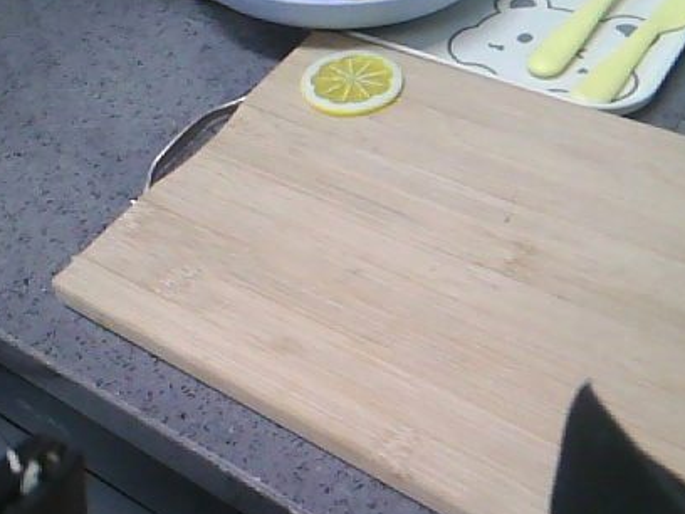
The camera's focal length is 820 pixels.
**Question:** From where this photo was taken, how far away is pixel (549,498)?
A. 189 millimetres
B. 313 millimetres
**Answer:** B

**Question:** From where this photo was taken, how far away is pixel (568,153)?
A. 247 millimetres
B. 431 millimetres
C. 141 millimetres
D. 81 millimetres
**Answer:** B

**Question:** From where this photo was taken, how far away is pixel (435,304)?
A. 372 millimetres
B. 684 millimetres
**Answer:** A

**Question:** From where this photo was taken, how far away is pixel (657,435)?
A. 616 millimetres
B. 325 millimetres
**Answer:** B

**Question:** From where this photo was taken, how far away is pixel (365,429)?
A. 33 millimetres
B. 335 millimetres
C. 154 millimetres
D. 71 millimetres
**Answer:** B

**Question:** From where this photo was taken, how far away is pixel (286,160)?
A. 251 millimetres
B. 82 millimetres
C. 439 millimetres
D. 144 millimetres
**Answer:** C

